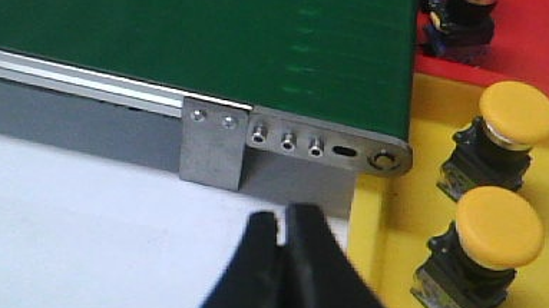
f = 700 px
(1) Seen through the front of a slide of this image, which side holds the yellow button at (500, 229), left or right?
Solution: right
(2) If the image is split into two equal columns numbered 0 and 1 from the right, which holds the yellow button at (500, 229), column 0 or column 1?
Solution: column 0
